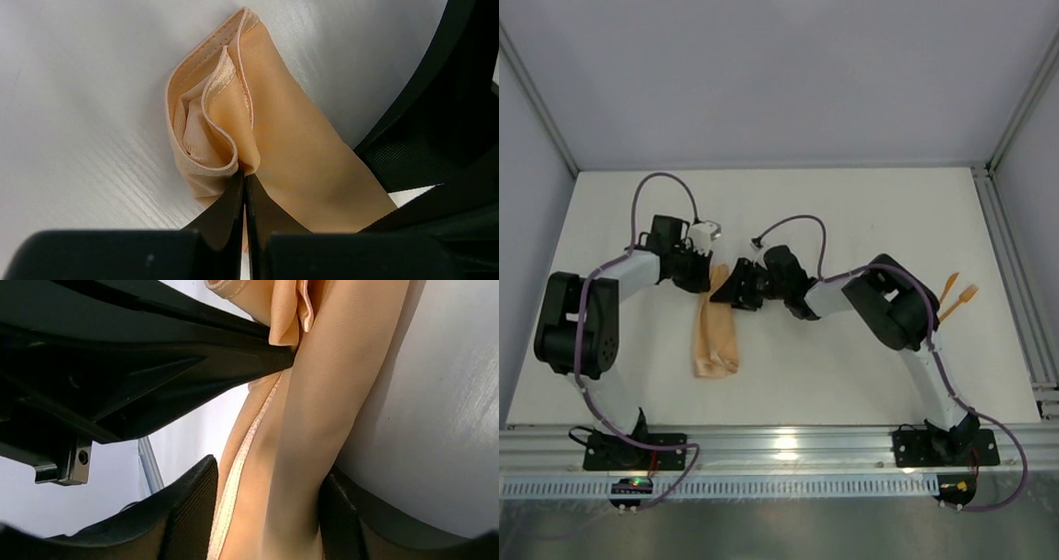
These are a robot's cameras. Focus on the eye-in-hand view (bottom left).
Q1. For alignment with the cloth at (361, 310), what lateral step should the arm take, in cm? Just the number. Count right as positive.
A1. 2.8

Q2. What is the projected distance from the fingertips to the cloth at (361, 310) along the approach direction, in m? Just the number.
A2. 0.006

